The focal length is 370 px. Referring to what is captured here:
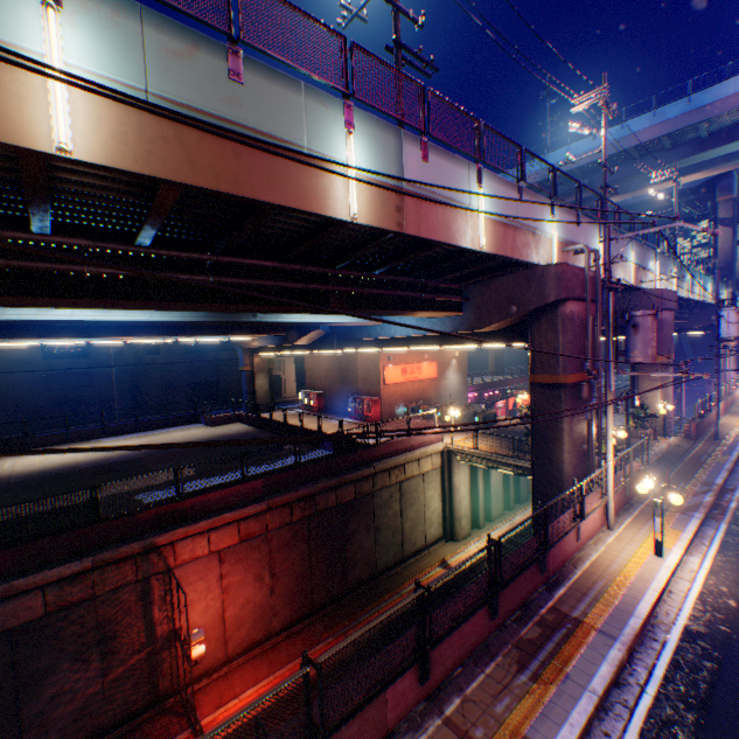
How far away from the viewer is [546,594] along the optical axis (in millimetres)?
9467

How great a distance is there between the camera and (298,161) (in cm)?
408

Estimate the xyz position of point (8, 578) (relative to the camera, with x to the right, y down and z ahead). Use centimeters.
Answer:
(-1058, 613, 1102)

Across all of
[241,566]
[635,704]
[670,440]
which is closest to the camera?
[635,704]

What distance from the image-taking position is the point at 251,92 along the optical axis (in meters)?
6.81

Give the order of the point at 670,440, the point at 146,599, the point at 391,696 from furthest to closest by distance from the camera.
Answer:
the point at 670,440, the point at 146,599, the point at 391,696

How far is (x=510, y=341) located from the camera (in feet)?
54.6

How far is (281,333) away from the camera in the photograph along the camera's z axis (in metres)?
29.2

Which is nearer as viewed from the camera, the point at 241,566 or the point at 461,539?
the point at 241,566

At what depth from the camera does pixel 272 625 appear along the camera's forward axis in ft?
53.8

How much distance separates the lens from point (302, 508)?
17.2m

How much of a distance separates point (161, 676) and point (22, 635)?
193 inches

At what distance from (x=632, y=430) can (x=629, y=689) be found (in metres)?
19.7

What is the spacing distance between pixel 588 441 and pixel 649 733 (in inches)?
402

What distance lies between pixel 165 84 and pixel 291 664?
18723mm

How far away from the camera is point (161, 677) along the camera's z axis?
13.6 m

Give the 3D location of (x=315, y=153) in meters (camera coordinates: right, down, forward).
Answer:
(-1.11, -4.48, 7.73)

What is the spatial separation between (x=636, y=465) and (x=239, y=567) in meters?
17.1

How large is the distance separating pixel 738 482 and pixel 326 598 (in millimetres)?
19405

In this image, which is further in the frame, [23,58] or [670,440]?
[670,440]

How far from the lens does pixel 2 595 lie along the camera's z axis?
10758 mm

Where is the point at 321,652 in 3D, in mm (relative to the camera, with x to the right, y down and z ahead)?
(-1994, 11768, 15604)
